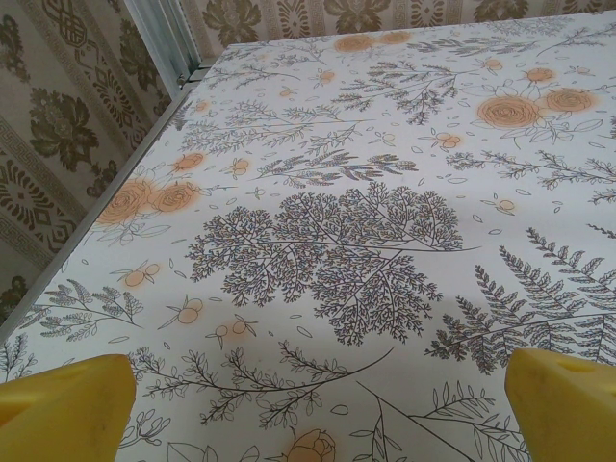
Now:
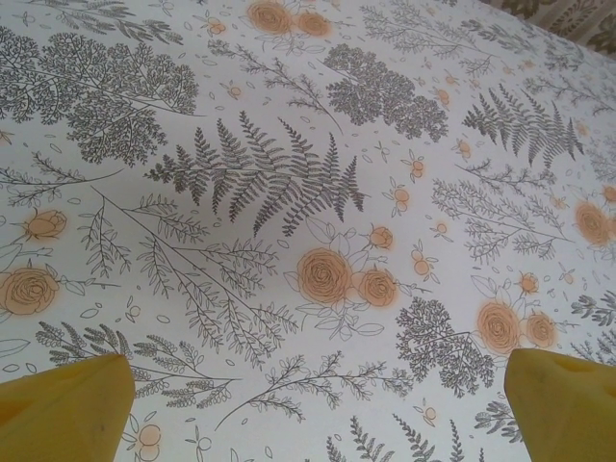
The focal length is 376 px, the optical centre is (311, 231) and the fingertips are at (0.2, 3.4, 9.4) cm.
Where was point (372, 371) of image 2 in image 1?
out of view
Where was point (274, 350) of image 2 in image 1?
out of view
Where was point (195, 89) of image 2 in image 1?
[453, 216]
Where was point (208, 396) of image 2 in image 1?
out of view
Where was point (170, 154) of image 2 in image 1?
[452, 312]
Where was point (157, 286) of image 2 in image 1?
out of view
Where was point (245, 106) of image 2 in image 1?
[530, 220]
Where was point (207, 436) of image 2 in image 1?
out of view
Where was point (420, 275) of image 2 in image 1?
out of view
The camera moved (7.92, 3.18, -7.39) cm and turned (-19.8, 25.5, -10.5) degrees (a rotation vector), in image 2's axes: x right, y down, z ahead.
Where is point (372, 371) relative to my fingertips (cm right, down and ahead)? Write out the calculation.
Match in image 1: out of view, so can't triangulate
Depth ≈ 24.8 cm
Right of the camera = (x − centre x) × depth ÷ focal length = (372 − 311) × 24.8 ÷ 376 = 4.0 cm
Down from the camera = (y − centre y) × depth ÷ focal length = (371 − 231) × 24.8 ÷ 376 = 9.2 cm
Offset = (right, down, depth) − fingertips = (4.0, 9.2, 24.8) − (0.2, 3.4, 9.4) = (3.8, 5.8, 15.4) cm
Between the fingers? no
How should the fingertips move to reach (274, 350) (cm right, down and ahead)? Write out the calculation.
Match in image 1: out of view, so can't triangulate
Depth ≈ 23.4 cm
Right of the camera = (x − centre x) × depth ÷ focal length = (274 − 311) × 23.4 ÷ 376 = -2.3 cm
Down from the camera = (y − centre y) × depth ÷ focal length = (350 − 231) × 23.4 ÷ 376 = 7.4 cm
Offset = (right, down, depth) − fingertips = (-2.3, 7.4, 23.4) − (0.2, 3.4, 9.4) = (-2.5, 4.0, 14.0) cm
Between the fingers? no
